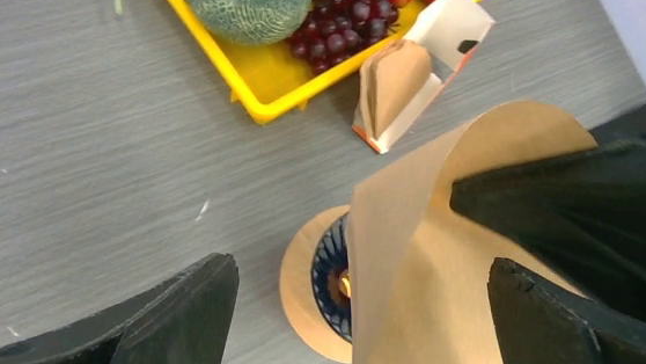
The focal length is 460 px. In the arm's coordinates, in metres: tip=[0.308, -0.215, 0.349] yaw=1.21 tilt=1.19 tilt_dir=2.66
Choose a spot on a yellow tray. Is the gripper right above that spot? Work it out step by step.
Yellow tray: pixel (271, 84)
Spot straight below the gripper: (285, 308)
Offset right in the picture ≈ -0.012 m
Offset up in the picture ≈ 0.254 m
Picture right, in the arm's axes = (cos(yaw), sin(yaw)) = (cos(1.21), sin(1.21)) = (0.353, 0.936)
Picture up, in the arm's axes = (-sin(yaw), cos(yaw)) = (-0.936, 0.353)
Move = offset right * picture right + offset up * picture up = -0.012 * (0.353, 0.936) + 0.254 * (-0.936, 0.353) = (-0.242, 0.078) m
Target = tip + move = (0.308, -0.215) + (-0.242, 0.078) = (0.066, -0.137) m
Length of the move = sqrt((-0.242)^2 + 0.078^2) = 0.254 m
Lined up (within 0.02 m)? 0.254 >= 0.02, so no
